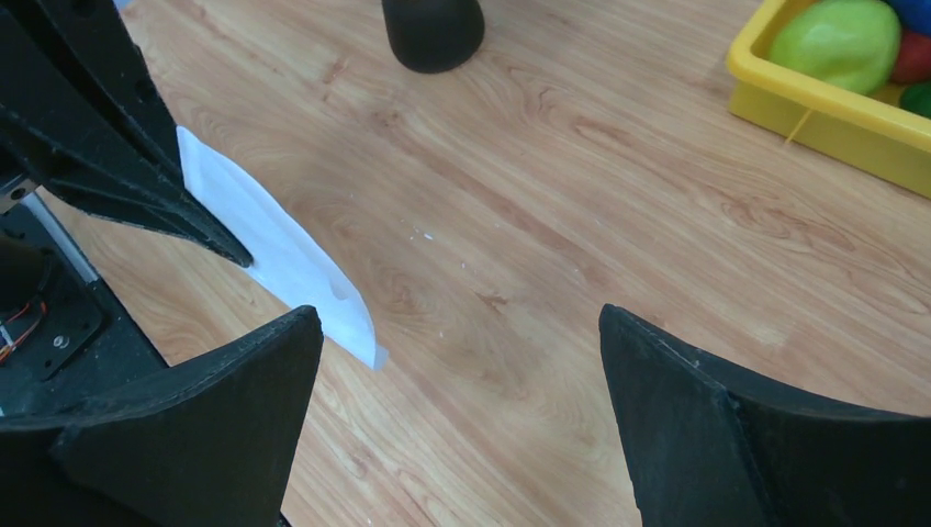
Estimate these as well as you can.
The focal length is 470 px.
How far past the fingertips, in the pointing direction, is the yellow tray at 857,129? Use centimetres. Looks like 16.9 cm.
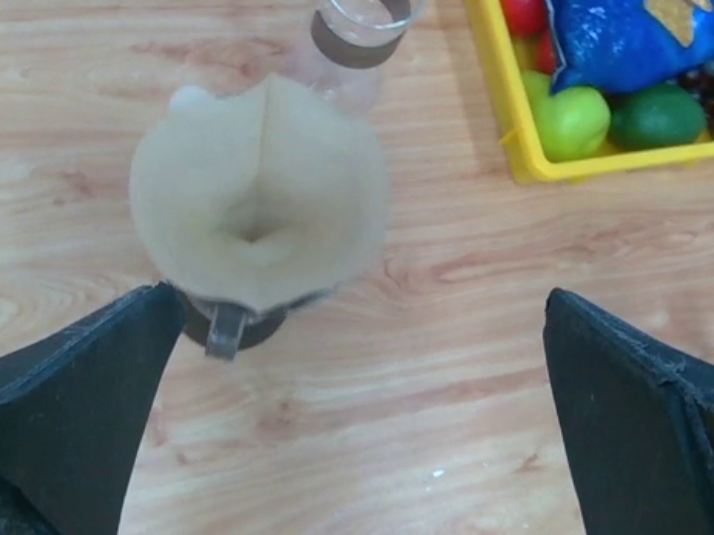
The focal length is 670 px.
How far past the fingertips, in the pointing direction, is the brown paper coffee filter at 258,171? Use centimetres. Looks like 11.7 cm.
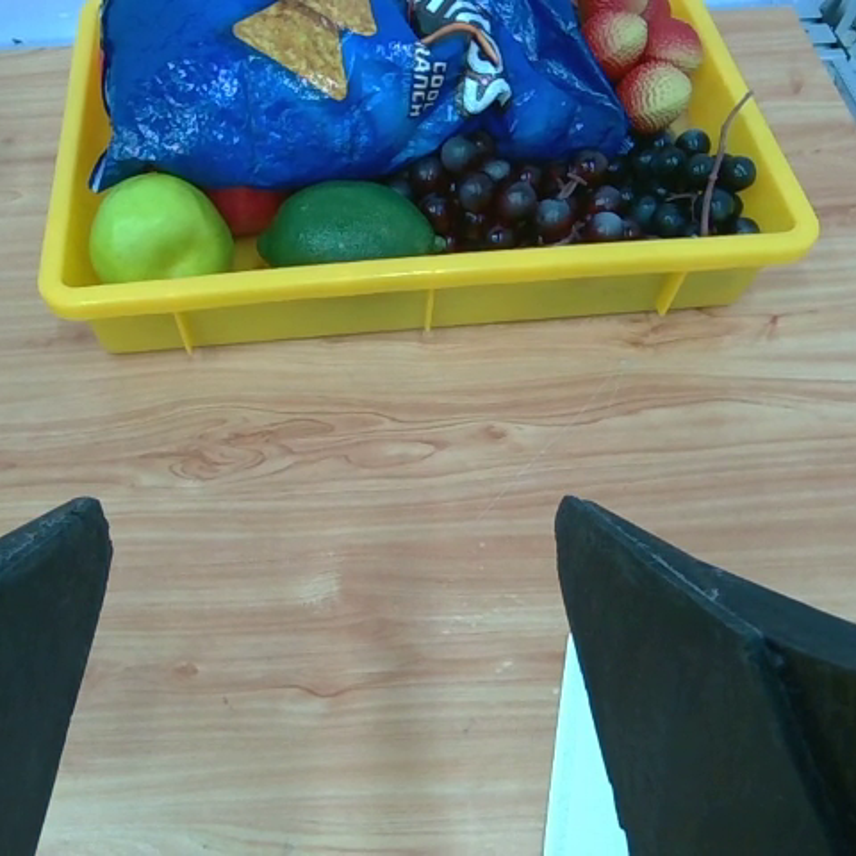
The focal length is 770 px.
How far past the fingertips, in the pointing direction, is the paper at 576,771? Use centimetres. Looks like 0.6 cm.
